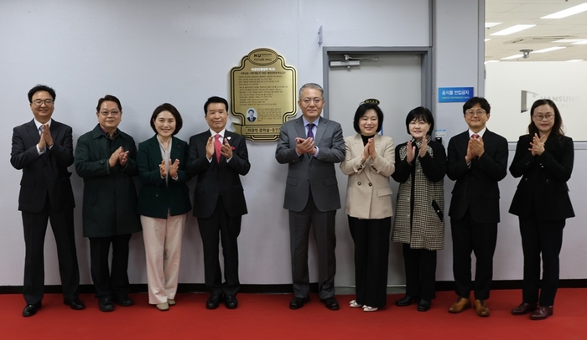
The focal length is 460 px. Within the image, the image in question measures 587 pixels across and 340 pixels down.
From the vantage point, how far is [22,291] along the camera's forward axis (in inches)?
166

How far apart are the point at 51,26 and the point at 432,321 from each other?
4.10 m

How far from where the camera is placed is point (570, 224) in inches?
168

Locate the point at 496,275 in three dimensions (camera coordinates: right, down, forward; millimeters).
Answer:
(1906, 994, 4293)

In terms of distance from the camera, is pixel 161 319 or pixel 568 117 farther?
pixel 568 117

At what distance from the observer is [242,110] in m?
4.16

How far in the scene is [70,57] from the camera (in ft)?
13.6

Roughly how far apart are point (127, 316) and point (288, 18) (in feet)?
9.47

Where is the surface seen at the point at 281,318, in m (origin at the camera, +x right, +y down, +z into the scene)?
(-0.09, 1.16, 3.56)

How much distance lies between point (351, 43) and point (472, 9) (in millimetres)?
1132

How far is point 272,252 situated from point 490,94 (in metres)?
2.55

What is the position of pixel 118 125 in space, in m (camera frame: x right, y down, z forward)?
(-1.57, -0.40, 4.11)

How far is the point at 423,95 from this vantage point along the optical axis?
14.0 feet

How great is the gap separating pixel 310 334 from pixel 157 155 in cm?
186

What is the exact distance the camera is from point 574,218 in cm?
427

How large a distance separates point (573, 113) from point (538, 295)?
70.3 inches

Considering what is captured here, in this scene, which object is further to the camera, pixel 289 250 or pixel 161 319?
pixel 289 250

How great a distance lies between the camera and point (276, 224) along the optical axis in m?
4.25

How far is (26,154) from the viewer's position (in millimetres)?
3596

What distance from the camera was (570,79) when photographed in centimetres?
437
